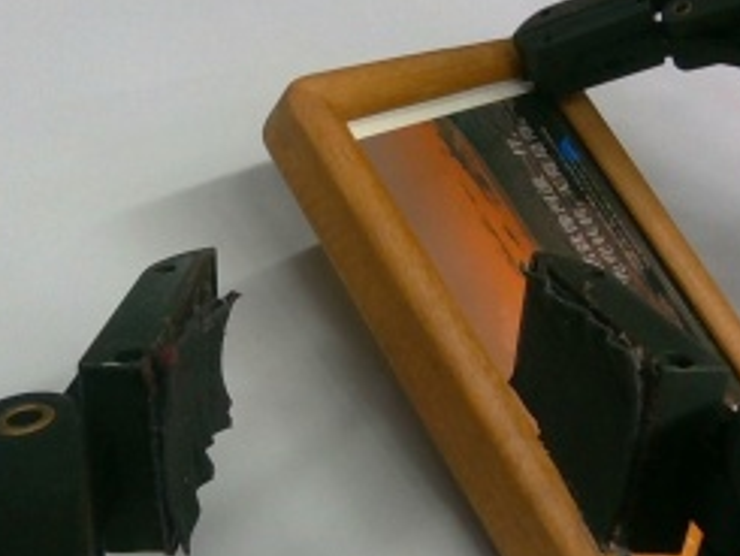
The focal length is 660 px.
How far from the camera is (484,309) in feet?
0.582

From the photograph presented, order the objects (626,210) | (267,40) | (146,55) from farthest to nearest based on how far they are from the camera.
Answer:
(267,40), (146,55), (626,210)

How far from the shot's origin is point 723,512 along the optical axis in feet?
0.254

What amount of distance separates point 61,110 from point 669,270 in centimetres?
21.0

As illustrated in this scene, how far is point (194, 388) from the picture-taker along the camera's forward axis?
83 mm

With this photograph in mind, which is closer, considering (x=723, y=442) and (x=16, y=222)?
(x=723, y=442)

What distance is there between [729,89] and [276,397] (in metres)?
0.344

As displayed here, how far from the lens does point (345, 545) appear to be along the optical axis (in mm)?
165

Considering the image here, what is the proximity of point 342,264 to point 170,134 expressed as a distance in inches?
3.97

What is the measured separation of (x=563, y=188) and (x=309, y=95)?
0.090 metres

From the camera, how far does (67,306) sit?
177 mm

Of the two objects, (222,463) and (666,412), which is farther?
(222,463)

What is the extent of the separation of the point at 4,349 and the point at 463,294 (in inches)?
4.78

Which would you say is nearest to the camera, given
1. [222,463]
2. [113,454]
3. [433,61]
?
[113,454]

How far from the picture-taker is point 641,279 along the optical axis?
0.213 metres

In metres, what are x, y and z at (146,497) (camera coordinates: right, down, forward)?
(-0.026, 0.025, 0.073)

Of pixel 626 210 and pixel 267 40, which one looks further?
pixel 267 40

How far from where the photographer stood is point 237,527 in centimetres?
15.8

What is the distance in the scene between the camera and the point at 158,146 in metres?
0.223

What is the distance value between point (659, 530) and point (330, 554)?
9.9 cm

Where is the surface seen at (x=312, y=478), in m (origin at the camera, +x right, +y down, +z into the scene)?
(-0.016, 0.053, 0.173)

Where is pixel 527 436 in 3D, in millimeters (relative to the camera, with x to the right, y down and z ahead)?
(34, 35, 146)

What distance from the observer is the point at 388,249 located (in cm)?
15.7
